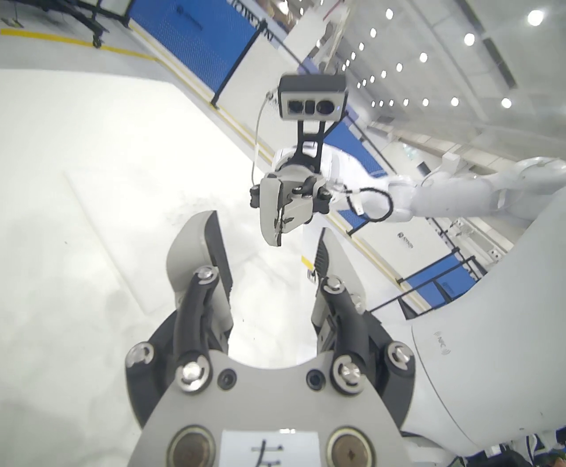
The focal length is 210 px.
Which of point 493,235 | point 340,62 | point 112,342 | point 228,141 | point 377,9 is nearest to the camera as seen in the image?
point 112,342

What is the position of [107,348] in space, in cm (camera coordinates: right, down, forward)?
(-14.9, 10.2, 17.8)

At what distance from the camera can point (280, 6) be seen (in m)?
4.516

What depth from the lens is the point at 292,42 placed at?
4280mm

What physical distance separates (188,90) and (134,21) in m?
1.246

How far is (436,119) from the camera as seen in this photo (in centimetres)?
543.9

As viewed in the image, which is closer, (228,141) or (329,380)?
(329,380)

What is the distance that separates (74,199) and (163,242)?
0.352ft

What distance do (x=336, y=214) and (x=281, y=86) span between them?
145.63 inches

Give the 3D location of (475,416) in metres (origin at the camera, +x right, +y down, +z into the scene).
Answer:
(0.277, 0.253, 0.256)

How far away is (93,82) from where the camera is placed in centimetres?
35.8

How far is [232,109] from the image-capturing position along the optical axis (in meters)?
3.005

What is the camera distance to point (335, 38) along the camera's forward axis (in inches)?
195.42

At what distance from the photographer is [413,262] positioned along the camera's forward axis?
3633 mm

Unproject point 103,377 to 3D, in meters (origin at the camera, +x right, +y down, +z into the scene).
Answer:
(-0.144, 0.120, 0.164)

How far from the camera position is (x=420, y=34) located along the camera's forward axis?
12.829 feet

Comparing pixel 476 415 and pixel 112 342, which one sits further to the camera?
pixel 476 415

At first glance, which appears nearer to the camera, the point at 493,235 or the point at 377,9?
the point at 493,235

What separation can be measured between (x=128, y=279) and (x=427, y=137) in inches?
283.65

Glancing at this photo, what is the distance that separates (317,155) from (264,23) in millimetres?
3289

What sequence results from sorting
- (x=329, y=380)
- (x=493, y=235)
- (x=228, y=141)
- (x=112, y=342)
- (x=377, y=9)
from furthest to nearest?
1. (x=377, y=9)
2. (x=493, y=235)
3. (x=228, y=141)
4. (x=112, y=342)
5. (x=329, y=380)

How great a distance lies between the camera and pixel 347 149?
117.82 inches

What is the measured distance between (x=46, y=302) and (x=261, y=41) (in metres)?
3.405
